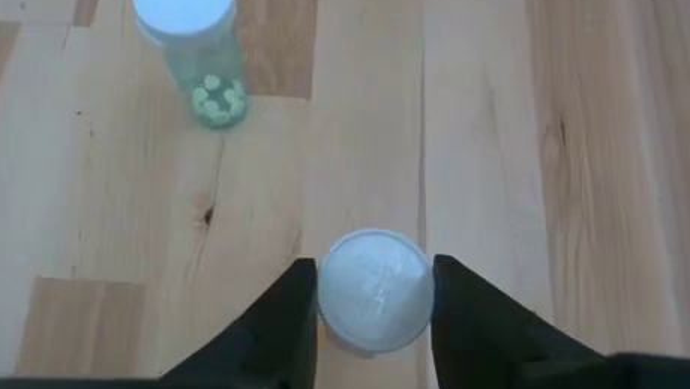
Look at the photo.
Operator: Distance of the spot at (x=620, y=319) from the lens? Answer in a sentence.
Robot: In this image, the depth of the spot at (x=620, y=319) is roughly 17.1 centimeters.
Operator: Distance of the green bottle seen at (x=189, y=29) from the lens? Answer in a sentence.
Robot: In this image, the depth of the green bottle seen at (x=189, y=29) is roughly 12.1 centimeters.
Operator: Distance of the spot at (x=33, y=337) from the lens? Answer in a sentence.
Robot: In this image, the depth of the spot at (x=33, y=337) is roughly 15.1 centimeters.
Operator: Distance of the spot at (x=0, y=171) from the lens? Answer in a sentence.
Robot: In this image, the depth of the spot at (x=0, y=171) is roughly 16.6 centimeters.
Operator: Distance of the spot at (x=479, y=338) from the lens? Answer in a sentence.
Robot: In this image, the depth of the spot at (x=479, y=338) is roughly 6.8 centimeters.
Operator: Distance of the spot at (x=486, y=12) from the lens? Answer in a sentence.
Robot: In this image, the depth of the spot at (x=486, y=12) is roughly 20.4 centimeters.
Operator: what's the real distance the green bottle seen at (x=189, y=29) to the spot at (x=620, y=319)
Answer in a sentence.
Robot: In the real scene, the green bottle seen at (x=189, y=29) and the spot at (x=620, y=319) are separated by 16.5 centimeters, point to point.
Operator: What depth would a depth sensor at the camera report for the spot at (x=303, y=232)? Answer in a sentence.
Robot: Looking through the camera, the spot at (x=303, y=232) is about 17.0 centimeters away.
